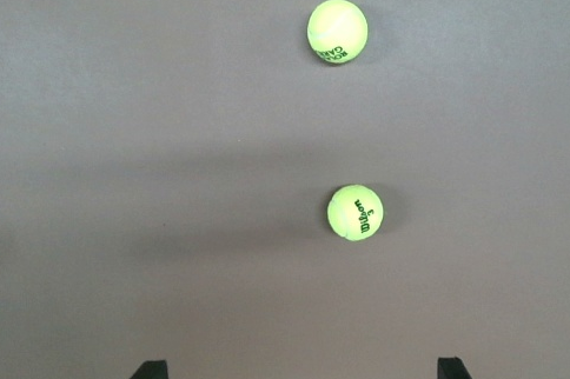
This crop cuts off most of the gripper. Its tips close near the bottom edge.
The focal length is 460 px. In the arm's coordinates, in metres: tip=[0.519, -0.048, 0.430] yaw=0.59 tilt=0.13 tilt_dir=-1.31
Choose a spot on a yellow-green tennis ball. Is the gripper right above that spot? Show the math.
Yellow-green tennis ball: pixel (356, 207)
Going straight down, the gripper lands at: (335, 167)
Offset right in the image: about 0.025 m
Offset up in the image: about -0.037 m
Image right, in the arm's axes = (cos(yaw), sin(yaw)) = (cos(0.59), sin(0.59)) = (0.831, 0.556)
Image up, in the arm's axes = (-sin(yaw), cos(yaw)) = (-0.556, 0.831)
Move = offset right * image right + offset up * image up = 0.025 * (0.831, 0.556) + (-0.037) * (-0.556, 0.831) = (0.041, -0.017) m
New position = tip + move = (0.519, -0.048) + (0.041, -0.017) = (0.560, -0.065) m
Distance to move = sqrt(0.041^2 + (-0.017)^2) = 0.044 m
Lined up (within 0.02 m)? 0.044 >= 0.02, so no
